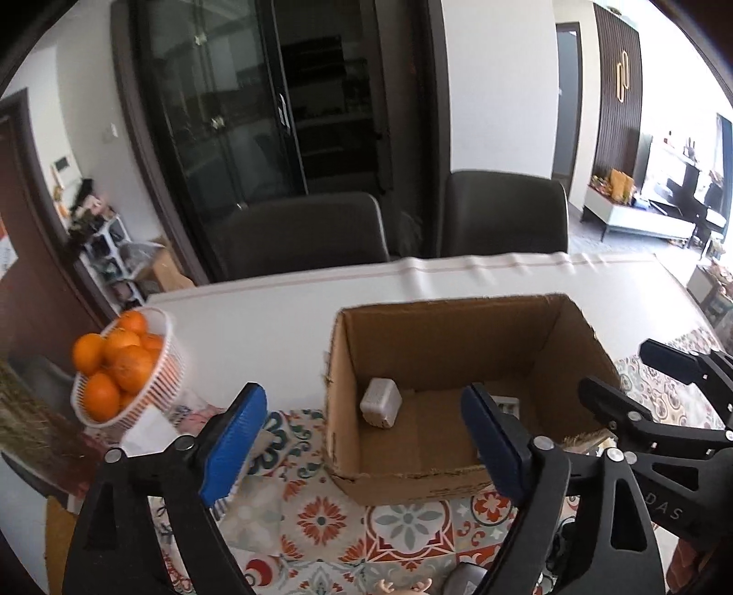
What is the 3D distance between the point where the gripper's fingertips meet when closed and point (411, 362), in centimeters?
17.8

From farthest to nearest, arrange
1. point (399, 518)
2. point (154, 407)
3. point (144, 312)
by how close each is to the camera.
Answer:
point (144, 312), point (399, 518), point (154, 407)

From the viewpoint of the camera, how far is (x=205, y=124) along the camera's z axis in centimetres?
101.5

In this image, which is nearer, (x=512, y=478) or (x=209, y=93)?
(x=512, y=478)

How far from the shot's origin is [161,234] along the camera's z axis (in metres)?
1.31

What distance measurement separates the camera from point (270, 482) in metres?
0.28

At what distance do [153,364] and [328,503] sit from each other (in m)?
0.30

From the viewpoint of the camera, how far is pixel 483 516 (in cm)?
22.4

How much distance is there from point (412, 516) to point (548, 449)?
24.6 centimetres

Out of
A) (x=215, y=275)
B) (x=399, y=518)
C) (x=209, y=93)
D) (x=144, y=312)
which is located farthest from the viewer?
(x=215, y=275)

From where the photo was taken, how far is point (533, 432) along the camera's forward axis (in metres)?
0.28

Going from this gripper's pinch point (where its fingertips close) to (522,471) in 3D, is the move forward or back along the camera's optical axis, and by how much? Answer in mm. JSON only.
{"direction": "back", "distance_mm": 68}

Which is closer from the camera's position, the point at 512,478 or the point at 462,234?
the point at 512,478

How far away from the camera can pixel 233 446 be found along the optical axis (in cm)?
8.1

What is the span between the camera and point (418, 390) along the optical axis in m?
0.34

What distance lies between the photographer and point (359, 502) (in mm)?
229

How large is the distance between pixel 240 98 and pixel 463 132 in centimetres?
105.9

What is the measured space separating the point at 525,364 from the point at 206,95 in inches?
62.69

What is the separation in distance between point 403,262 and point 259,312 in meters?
0.29

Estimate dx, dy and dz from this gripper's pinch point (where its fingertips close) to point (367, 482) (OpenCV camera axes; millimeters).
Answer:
(3, 72, 22)

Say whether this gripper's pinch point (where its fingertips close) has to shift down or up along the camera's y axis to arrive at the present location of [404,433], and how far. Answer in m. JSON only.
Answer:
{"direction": "down", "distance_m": 0.106}

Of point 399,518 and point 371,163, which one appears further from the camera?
point 371,163

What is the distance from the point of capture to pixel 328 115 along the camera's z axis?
8.430 ft

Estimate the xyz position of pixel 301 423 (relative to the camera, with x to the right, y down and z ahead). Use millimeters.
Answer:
(-79, 143, 334)

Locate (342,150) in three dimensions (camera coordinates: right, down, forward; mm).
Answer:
(-230, -1806, 2789)

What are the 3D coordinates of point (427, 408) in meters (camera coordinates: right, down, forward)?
(0.077, 0.118, 0.322)

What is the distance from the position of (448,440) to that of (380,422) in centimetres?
8.4
